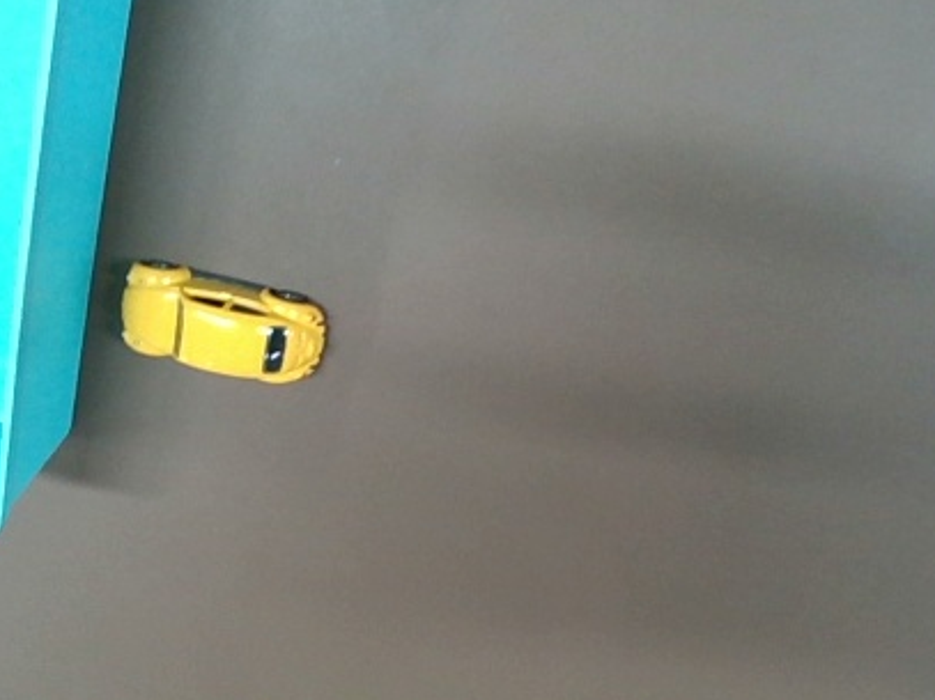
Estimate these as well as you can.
Question: On which side should I place a label so it stays clear of the yellow beetle car, left or right?
Answer: right

Question: If the yellow beetle car must end up exactly halfway across the photo, which way does it travel, left or right?
Answer: right

